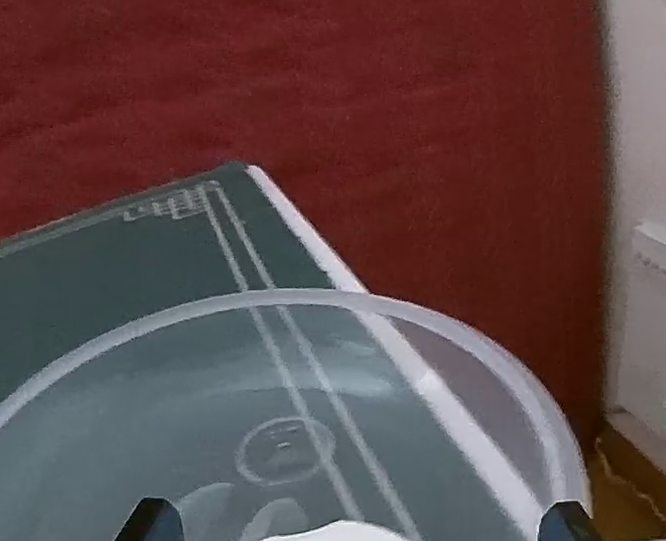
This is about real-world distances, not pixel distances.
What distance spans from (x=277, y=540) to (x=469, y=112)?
64.1 cm

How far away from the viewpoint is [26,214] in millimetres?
580

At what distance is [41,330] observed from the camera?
0.359 m

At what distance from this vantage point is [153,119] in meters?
0.597

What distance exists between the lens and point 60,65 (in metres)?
0.545

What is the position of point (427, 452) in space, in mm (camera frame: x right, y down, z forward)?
(35, 66, 217)

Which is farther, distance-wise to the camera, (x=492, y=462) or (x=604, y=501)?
(x=604, y=501)

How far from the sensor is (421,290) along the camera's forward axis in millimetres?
779

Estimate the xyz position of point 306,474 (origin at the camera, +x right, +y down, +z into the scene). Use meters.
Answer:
(-0.010, 0.074, 0.219)

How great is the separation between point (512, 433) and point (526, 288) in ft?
2.253

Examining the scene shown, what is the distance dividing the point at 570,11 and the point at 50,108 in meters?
0.631

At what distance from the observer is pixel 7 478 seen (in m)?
0.213

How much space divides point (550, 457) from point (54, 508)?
186 millimetres

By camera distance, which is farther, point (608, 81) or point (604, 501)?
point (604, 501)

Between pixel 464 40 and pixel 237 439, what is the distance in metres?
0.590

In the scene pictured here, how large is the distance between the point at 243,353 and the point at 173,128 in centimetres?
40.1

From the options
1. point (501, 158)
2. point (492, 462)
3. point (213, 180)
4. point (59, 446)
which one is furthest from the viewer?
point (501, 158)

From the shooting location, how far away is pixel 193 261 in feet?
1.329

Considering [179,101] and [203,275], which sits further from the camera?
[179,101]

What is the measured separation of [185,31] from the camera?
577 millimetres

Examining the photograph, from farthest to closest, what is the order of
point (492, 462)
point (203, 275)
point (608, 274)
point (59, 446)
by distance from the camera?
point (608, 274) > point (203, 275) > point (59, 446) > point (492, 462)

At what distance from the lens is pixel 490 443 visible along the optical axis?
20.8cm

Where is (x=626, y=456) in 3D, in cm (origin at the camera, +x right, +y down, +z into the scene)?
(51.1, 31.5, 95.8)
